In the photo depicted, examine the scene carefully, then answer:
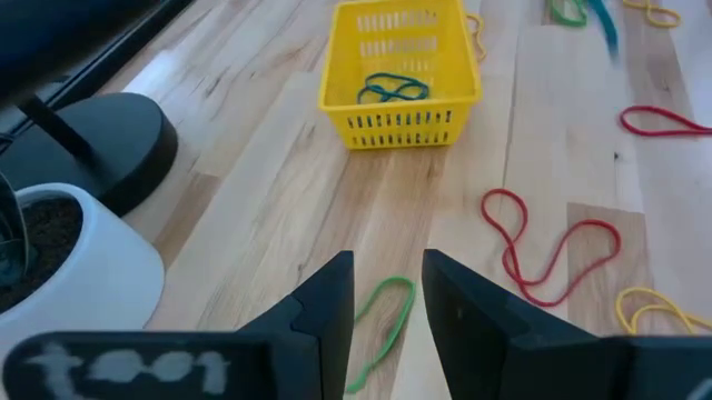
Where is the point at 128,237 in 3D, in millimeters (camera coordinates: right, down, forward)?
(-149, 22, 232)

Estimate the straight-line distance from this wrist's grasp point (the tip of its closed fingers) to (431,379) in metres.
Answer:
0.121

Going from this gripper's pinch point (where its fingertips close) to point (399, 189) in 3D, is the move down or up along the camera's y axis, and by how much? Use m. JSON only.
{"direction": "up", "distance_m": 0.030}

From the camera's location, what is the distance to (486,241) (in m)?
0.241

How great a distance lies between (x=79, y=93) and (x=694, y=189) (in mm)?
571

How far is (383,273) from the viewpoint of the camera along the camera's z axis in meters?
0.237

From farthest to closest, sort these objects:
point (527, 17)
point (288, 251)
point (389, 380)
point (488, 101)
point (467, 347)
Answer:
1. point (527, 17)
2. point (488, 101)
3. point (288, 251)
4. point (389, 380)
5. point (467, 347)

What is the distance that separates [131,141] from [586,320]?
14.20 inches

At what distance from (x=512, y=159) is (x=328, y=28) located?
10.82 inches

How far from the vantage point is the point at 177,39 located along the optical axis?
1.497ft

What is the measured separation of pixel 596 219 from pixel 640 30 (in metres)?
0.240

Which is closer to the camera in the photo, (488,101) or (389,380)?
(389,380)

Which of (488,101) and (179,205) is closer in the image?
(179,205)

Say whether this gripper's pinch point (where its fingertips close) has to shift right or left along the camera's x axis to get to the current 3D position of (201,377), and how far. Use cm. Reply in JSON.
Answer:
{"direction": "left", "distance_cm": 2.6}

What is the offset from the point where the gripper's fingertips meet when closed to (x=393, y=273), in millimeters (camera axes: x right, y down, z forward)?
(13, 27, 127)

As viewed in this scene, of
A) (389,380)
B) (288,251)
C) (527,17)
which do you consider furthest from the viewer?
(527,17)

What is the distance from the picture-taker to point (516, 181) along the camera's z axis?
10.45 inches

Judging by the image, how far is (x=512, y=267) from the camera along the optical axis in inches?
8.99

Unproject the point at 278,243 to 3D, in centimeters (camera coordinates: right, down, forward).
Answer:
(-5.8, 2.9, 26.1)

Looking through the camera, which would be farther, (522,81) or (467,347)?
(522,81)

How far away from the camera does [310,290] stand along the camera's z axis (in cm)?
7.7

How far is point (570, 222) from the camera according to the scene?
241 mm

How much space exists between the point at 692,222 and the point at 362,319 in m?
0.221

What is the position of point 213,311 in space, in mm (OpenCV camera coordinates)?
(-96, 71, 237)

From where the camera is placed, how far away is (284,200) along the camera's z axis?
0.283 m

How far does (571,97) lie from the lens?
1.011 feet

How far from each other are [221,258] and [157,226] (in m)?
0.069
